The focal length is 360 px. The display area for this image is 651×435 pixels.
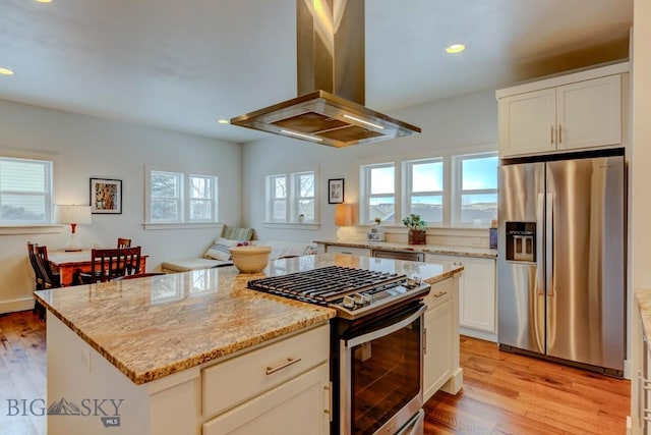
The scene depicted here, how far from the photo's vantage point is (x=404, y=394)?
1.83m

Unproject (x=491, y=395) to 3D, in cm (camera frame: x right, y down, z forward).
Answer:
(117, 125, 250)

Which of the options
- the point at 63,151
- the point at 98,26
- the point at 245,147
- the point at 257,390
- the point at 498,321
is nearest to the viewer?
the point at 257,390

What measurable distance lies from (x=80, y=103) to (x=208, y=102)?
5.23 ft

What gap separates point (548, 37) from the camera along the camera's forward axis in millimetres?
2812

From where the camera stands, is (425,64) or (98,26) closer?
(98,26)

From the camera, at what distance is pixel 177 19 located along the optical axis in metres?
2.59

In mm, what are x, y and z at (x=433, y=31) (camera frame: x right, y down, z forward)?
(826, -1419, 2713)

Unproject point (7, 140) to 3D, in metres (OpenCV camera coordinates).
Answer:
(-3.93, -0.96, 4.40)

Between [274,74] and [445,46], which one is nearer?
[445,46]

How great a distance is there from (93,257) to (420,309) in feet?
10.3

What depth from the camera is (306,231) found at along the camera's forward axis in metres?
5.91

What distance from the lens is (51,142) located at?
4.71 m

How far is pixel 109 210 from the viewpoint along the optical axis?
206 inches

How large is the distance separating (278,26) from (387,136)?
1246 mm

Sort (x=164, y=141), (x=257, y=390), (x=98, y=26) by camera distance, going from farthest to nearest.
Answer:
(x=164, y=141) > (x=98, y=26) > (x=257, y=390)

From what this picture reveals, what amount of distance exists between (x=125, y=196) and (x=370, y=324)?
16.9 ft

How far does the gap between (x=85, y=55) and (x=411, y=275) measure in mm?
3320

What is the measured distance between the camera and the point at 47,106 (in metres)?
4.58

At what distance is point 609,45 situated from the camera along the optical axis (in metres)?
2.95

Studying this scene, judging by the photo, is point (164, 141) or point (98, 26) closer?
point (98, 26)

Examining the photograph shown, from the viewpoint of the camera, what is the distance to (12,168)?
4527mm

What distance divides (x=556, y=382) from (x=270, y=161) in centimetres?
519
